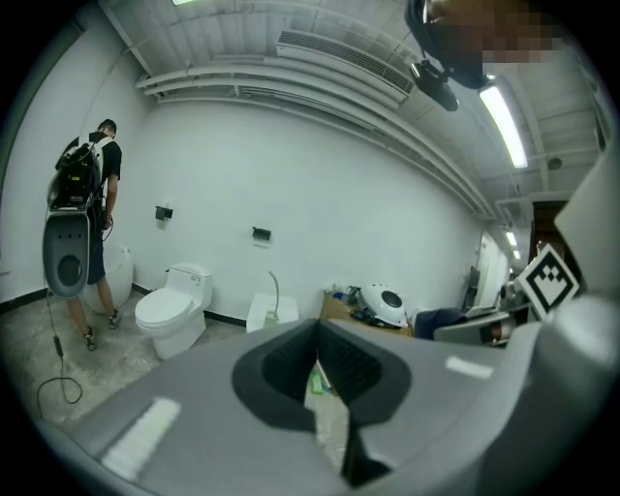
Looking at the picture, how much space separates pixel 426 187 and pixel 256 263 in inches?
104.57

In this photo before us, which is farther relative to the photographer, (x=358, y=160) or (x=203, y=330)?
(x=358, y=160)

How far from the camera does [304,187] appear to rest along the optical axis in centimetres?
148.4

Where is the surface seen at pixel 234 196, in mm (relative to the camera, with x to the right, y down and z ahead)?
(-821, -535, 1350)

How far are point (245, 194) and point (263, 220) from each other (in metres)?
0.339

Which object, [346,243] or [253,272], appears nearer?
[253,272]

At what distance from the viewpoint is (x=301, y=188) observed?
1.479m

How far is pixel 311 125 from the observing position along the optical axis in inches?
56.36

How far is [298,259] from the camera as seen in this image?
1540 mm

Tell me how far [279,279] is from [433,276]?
2449mm

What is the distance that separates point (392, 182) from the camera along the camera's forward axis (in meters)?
1.717

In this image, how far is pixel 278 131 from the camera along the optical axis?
4.480ft

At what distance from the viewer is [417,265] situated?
1923 millimetres

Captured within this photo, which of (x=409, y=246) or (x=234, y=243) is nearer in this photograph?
(x=234, y=243)

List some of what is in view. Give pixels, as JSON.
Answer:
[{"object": "person", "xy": [112, 163]}]

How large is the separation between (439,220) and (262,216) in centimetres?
267.6

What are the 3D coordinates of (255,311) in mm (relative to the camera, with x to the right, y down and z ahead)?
(-470, 508, 1057)

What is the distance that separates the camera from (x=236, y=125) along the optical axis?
125.6 cm
